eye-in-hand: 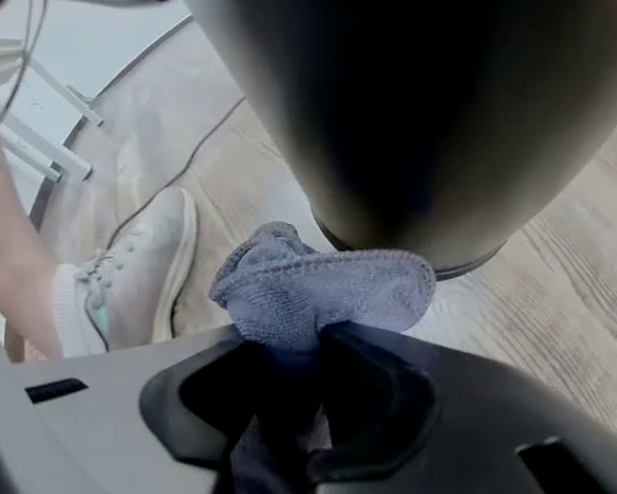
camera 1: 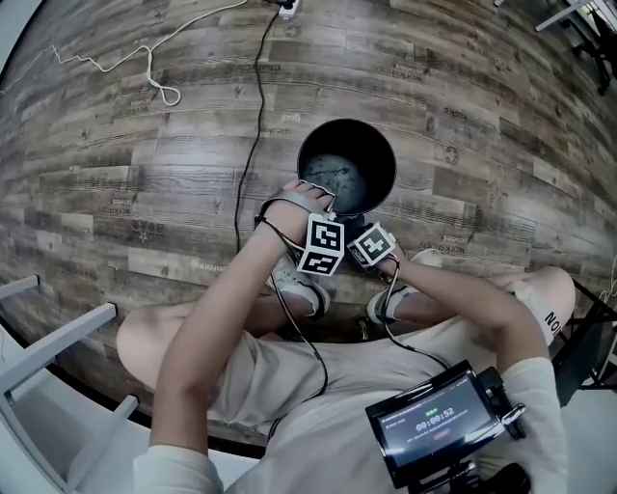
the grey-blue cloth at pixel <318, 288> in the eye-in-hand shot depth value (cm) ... 7
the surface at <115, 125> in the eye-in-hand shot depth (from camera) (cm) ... 67
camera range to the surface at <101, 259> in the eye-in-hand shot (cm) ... 17
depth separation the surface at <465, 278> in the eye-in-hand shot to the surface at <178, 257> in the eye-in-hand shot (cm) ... 8
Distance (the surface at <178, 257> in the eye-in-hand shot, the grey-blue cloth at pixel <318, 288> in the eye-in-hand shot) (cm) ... 23
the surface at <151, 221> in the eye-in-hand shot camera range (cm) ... 23
